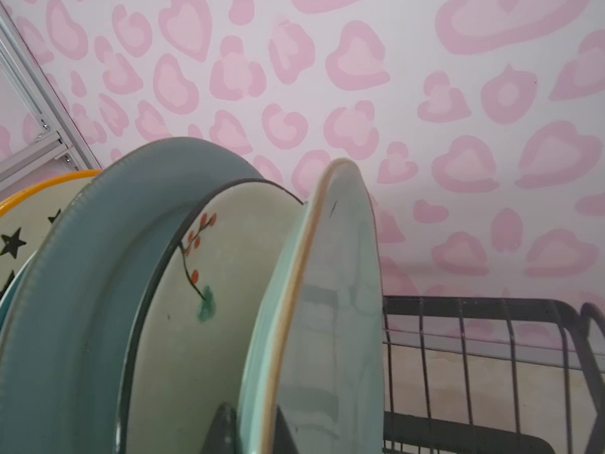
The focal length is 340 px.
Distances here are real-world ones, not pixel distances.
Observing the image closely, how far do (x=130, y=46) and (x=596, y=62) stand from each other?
0.479 metres

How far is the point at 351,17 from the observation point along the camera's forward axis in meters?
0.342

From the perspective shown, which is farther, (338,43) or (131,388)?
(338,43)

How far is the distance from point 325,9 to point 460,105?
15.6 centimetres

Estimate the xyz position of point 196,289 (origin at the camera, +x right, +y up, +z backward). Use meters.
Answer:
(-0.044, -0.024, -0.133)

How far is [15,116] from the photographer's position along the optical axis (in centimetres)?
46.8

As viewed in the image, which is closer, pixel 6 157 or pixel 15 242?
pixel 15 242

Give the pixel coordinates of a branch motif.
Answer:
[207,306]

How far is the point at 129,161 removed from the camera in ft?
0.412

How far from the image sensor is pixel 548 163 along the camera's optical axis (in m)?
0.367

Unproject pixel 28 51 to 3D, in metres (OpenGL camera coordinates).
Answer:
(-0.419, 0.252, -0.460)

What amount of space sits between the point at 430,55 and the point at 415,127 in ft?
0.213

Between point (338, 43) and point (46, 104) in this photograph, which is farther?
point (46, 104)

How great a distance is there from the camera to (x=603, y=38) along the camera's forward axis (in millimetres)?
306

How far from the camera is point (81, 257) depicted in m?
0.101

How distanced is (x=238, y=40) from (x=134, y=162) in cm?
30.7

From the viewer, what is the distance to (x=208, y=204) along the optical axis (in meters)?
0.134

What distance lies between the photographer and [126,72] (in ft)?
1.452
